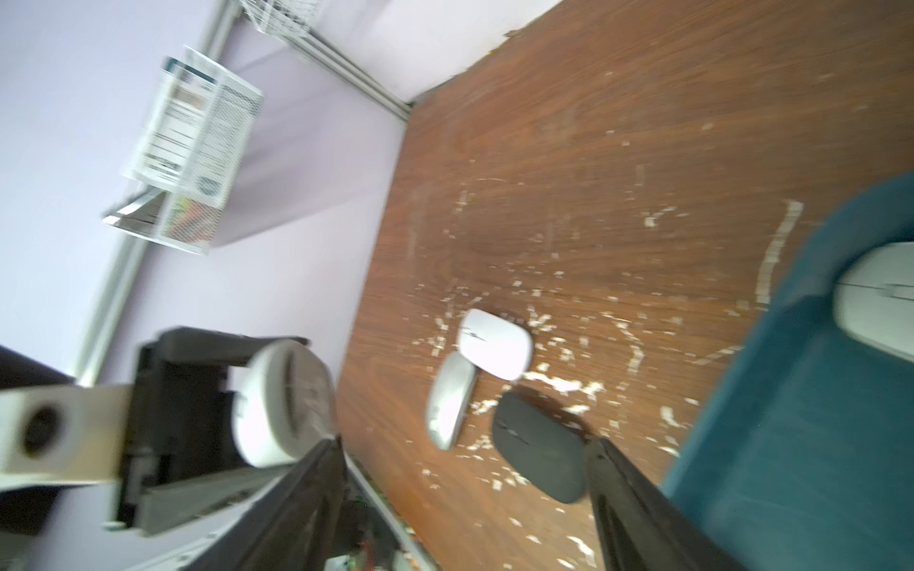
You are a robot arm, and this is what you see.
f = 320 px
How far ahead, along the approach direction, is the flat white mouse at (494, 344) from the gripper fingers, in cm? Tell me briefly. -> Still 21.9 cm.
Where does the flat white mouse at (494, 344) sit laterally compared with the fingertips, in cm? Tell me briefly. -> Approximately 3.7 cm right.
